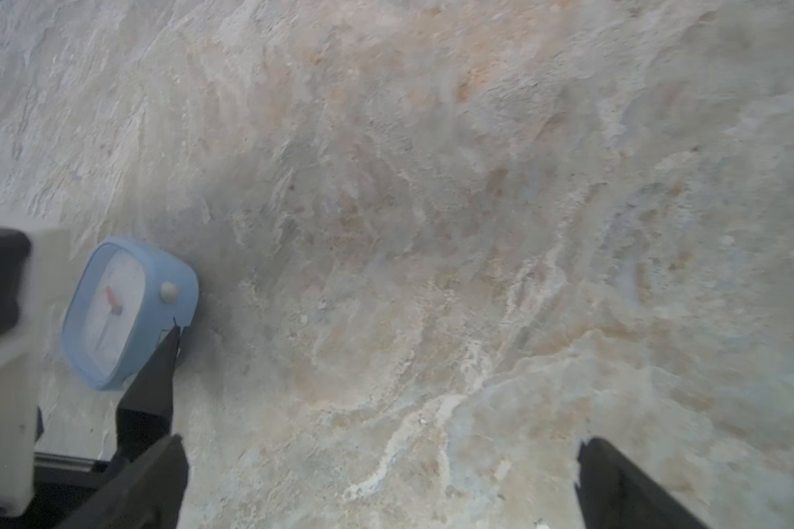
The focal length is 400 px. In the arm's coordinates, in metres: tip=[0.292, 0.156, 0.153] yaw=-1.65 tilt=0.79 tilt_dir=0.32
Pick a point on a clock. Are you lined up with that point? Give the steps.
Clock: at (138, 288)
Spot straight below the gripper: (483, 392)
Error right in the picture ≈ -0.222 m
Error up in the picture ≈ 0.058 m
Picture right, in the arm's axes = (cos(yaw), sin(yaw)) = (cos(-1.65), sin(-1.65)) = (-0.079, -0.997)
Picture up, in the arm's axes = (-sin(yaw), cos(yaw)) = (0.997, -0.079)
Move = error right · picture right + error up · picture up = -0.222 · (-0.079, -0.997) + 0.058 · (0.997, -0.079) = (0.075, 0.217) m
New position = tip + move = (0.292, 0.156) + (0.075, 0.217) = (0.367, 0.373) m
Distance to move = √(0.075² + 0.217²) = 0.230 m
Lined up (within 0.02 m)? 0.230 ≥ 0.02, so no
